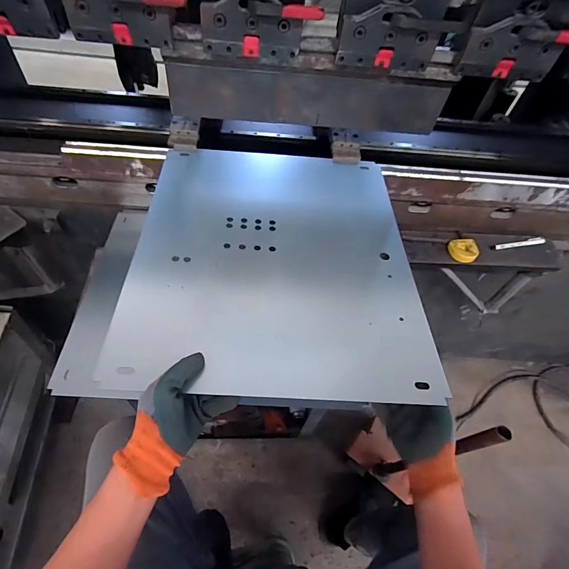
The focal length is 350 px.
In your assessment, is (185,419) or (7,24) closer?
(185,419)

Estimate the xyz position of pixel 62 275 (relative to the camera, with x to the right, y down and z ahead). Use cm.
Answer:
(-62.7, -2.6, 95.3)

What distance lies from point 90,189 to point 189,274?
43.2 centimetres

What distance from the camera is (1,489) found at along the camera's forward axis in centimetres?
79.5

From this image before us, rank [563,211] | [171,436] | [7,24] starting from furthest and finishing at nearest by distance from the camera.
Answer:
[563,211] > [7,24] > [171,436]

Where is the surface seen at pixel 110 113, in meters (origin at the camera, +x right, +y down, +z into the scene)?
(-0.489, -0.476, 0.967)

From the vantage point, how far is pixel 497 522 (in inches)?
49.32

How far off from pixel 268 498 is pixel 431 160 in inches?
45.61

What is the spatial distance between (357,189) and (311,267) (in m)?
0.233

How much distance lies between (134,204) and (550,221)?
3.312 ft

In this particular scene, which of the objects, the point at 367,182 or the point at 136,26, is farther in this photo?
the point at 367,182

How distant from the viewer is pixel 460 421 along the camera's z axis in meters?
1.400

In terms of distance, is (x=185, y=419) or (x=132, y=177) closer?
(x=185, y=419)

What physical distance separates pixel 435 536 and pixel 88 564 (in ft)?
1.323

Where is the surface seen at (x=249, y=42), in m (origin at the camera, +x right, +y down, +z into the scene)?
(-0.056, -0.376, 0.554)

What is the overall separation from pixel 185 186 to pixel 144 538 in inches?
22.94

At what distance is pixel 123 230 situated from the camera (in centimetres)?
77.4

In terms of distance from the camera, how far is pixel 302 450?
1.185 meters

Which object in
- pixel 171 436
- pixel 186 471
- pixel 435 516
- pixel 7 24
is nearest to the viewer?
pixel 171 436

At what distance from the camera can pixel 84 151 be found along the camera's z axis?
27.60 inches

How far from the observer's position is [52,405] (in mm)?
1048

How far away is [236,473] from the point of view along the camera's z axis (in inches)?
44.86

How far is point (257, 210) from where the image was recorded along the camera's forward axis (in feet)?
2.098
